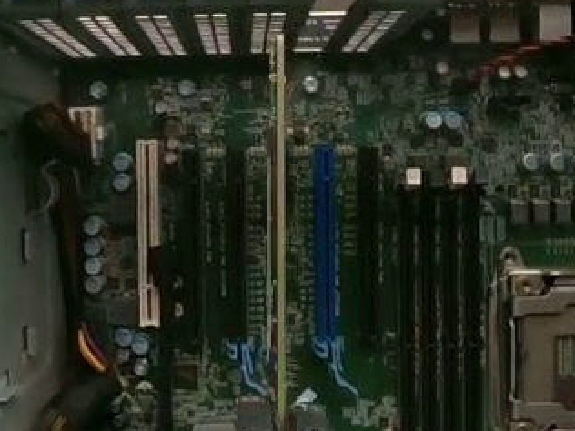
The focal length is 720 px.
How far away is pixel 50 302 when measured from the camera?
0.308 m

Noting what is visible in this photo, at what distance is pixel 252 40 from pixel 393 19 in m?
0.062

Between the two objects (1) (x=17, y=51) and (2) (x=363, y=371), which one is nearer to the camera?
(1) (x=17, y=51)

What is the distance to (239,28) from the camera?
0.865 feet

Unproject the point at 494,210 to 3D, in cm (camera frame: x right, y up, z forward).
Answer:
(9.6, 0.3, 34.4)

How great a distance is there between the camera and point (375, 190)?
334mm

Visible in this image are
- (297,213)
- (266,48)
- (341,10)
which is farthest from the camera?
(297,213)

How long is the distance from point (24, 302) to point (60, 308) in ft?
0.161

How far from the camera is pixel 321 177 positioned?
33.0 cm

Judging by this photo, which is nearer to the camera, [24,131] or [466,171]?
[24,131]

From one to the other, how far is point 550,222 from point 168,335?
187mm

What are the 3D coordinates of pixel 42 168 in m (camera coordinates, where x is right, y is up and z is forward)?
(-0.101, 0.020, 0.290)

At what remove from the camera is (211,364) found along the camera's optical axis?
34.2cm

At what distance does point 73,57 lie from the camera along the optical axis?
0.316 m

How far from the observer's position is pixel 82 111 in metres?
0.307

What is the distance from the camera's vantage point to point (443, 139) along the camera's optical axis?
13.44 inches

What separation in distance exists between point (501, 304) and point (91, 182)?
0.199m
